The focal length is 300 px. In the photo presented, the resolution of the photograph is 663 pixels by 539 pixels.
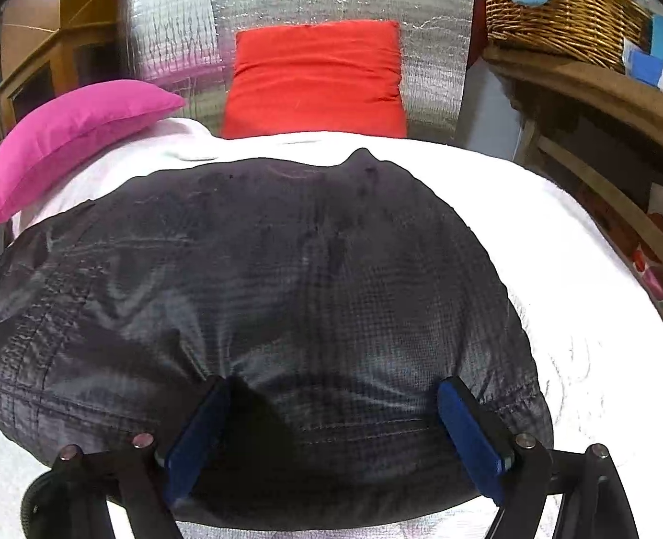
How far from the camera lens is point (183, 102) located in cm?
38.7

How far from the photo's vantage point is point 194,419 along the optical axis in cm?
7.6

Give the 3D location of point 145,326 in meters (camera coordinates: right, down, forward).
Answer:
(-0.092, 0.026, 0.123)

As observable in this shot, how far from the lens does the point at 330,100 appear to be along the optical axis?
1.796 feet

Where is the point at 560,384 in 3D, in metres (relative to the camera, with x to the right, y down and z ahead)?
(0.161, 0.075, 0.147)

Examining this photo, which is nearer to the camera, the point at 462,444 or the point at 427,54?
the point at 462,444

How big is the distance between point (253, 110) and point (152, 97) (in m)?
0.236

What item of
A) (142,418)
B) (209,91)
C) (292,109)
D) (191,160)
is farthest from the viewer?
(209,91)

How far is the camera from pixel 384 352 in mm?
116

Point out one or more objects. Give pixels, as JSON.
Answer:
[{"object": "wicker basket", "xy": [561, 9]}]

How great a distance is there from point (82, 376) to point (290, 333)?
0.106m

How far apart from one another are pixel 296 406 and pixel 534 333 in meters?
0.183

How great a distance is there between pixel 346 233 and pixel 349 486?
0.132 meters

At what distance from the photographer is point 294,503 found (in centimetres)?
8.0

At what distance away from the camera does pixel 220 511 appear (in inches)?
2.96

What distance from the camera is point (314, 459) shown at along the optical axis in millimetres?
91

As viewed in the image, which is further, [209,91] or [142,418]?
[209,91]

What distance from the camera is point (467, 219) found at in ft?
0.935
